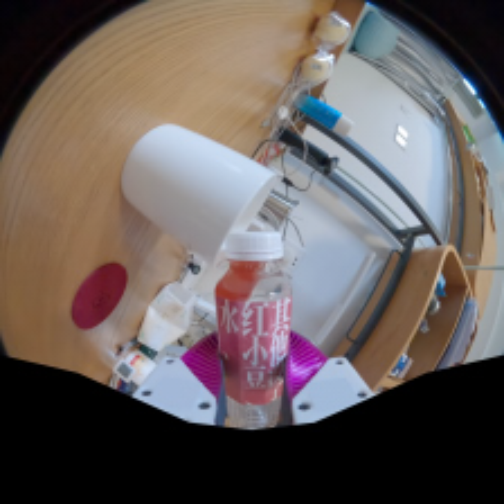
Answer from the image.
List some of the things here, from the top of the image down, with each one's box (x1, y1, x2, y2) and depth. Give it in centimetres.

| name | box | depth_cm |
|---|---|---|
| blue cylindrical bottle | [295, 94, 353, 135] | 28.2 |
| white cylindrical container | [122, 124, 277, 266] | 9.4 |
| dark red round coaster | [72, 263, 128, 328] | 14.2 |

